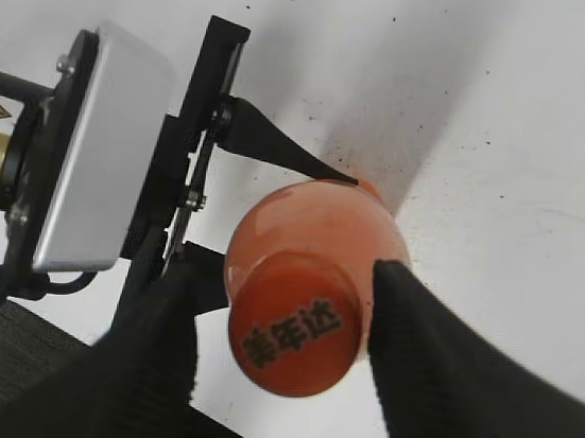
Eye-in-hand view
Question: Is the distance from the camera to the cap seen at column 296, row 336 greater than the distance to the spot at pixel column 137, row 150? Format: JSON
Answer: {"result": false}

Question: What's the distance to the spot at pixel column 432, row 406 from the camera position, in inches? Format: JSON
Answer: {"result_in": 3.2}

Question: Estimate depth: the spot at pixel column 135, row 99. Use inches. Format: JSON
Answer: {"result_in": 5.9}

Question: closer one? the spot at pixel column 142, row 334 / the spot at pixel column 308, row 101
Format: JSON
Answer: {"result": "spot at pixel column 142, row 334"}

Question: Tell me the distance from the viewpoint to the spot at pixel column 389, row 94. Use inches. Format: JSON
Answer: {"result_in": 13.4}

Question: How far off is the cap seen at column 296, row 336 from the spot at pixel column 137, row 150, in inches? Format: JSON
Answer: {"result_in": 3.0}

